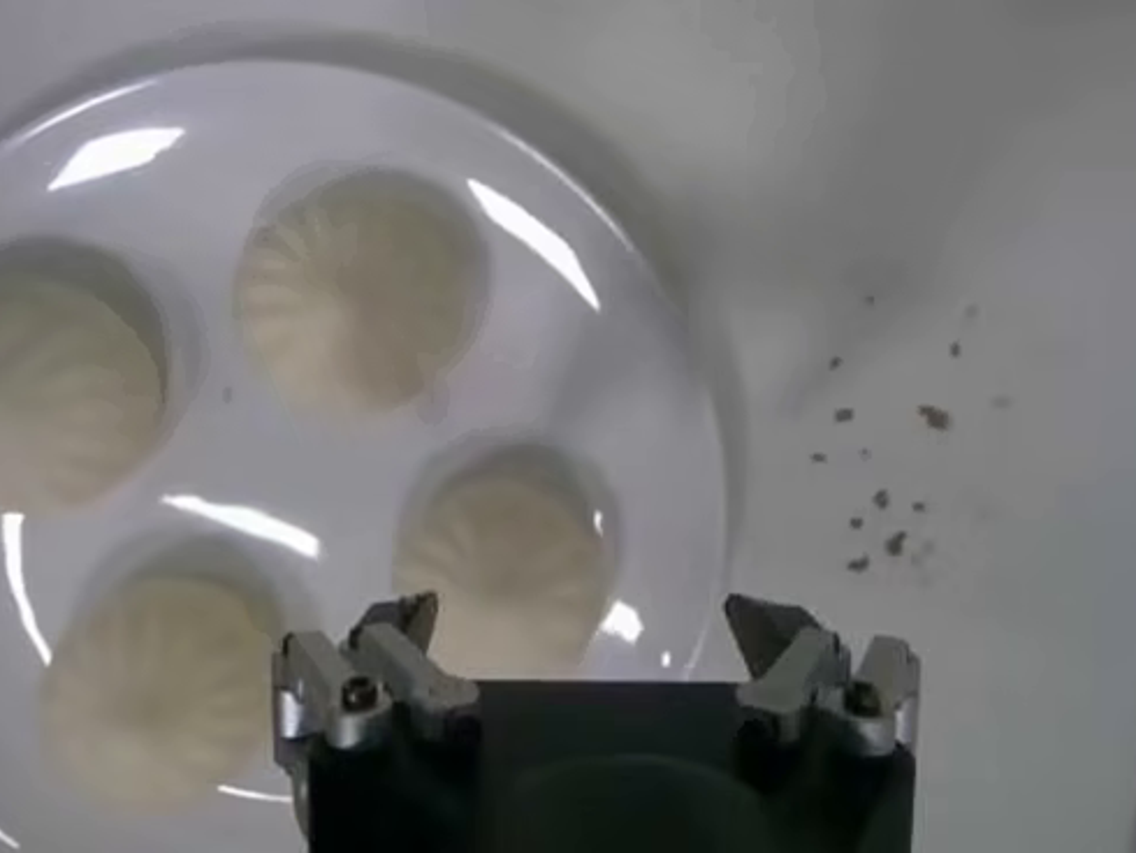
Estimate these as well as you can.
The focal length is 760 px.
Query: 1.9 inches wide hole, the others pass or not
Write 1 for yes and 0 for no.
Result: 0
Query: How far is it from the plate @ (694,395) over to the others @ (362,290)?
Result: Somewhere around 5.0 inches.
Query: distance from camera to the others?
Result: That's 10.7 inches.
